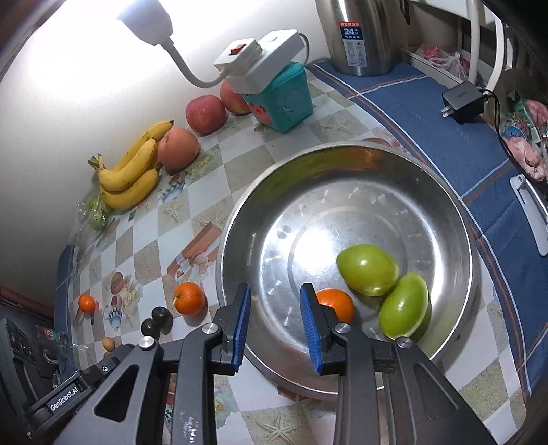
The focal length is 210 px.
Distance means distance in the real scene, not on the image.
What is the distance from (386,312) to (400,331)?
19mm

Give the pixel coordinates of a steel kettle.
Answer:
(360,38)

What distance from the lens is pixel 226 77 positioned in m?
0.186

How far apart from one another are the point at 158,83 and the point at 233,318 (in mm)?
444

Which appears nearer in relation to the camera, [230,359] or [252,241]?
[230,359]

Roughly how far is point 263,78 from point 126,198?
0.320 meters

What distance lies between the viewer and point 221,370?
6.3 centimetres

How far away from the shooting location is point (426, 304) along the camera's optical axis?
0.398 ft

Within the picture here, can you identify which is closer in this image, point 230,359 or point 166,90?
point 230,359

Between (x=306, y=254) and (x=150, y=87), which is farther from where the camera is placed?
(x=150, y=87)

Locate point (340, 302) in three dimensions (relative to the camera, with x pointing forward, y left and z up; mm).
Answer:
(145, -50, -50)

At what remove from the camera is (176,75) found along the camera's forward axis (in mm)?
288

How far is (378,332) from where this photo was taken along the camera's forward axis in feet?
0.492

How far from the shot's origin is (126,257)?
29.8 centimetres

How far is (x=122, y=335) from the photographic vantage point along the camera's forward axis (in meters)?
0.246

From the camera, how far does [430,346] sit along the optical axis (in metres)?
0.110

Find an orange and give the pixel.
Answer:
(337,305)

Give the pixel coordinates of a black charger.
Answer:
(462, 103)

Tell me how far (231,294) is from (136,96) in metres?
0.424

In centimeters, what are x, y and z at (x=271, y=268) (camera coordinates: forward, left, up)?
(20.6, 0.1, -3.3)

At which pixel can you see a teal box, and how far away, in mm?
(284,99), 226 mm
